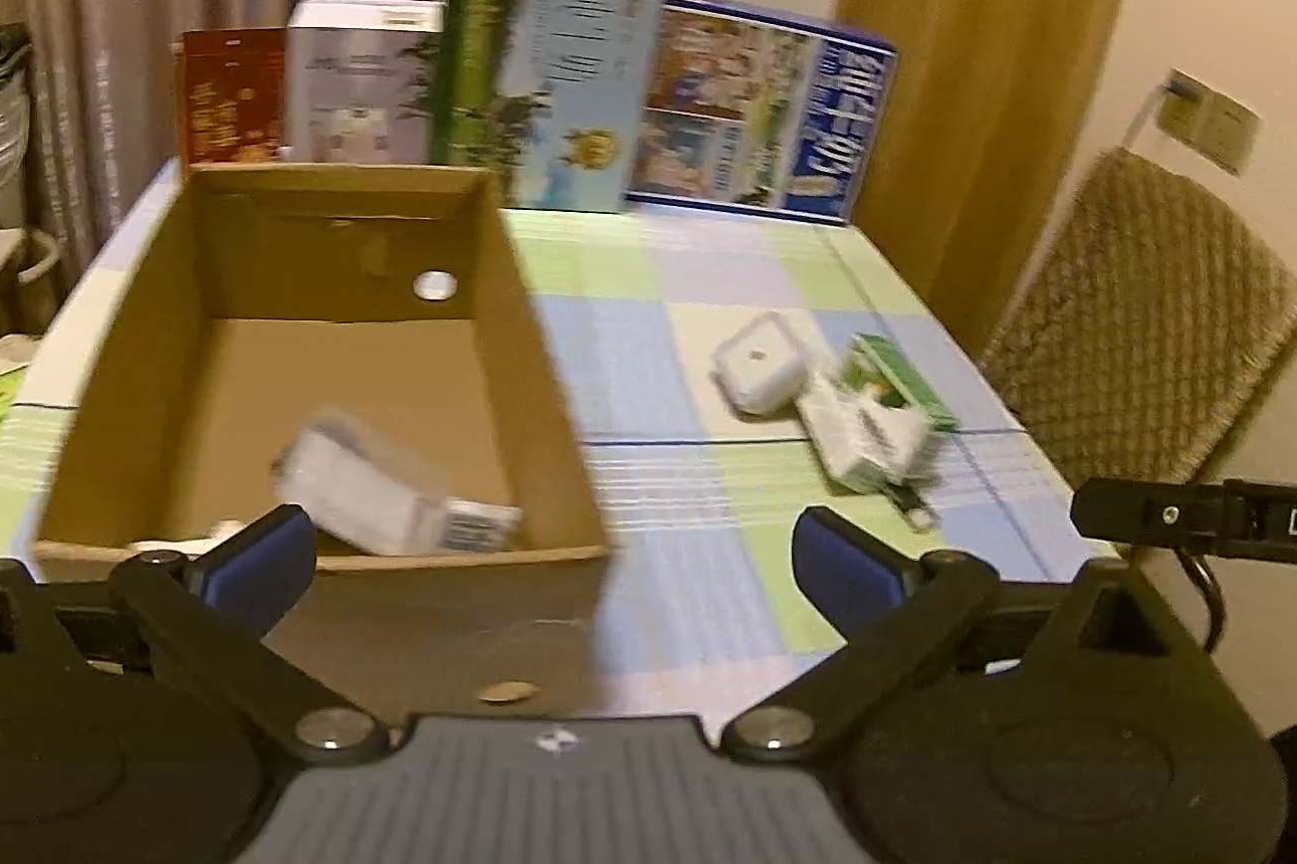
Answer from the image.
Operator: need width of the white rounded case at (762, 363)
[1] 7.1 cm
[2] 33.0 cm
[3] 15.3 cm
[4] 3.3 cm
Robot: [1] 7.1 cm
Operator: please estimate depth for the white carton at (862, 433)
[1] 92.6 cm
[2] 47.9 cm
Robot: [2] 47.9 cm
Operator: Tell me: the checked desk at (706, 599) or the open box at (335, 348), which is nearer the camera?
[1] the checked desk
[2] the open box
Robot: [1] the checked desk
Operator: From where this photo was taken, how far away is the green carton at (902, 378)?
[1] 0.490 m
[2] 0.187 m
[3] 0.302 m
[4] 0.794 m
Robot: [1] 0.490 m
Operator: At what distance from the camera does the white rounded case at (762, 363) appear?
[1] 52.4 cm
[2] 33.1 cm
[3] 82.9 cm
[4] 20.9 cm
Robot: [1] 52.4 cm
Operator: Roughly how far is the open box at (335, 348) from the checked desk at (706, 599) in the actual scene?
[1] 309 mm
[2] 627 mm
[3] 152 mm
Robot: [1] 309 mm
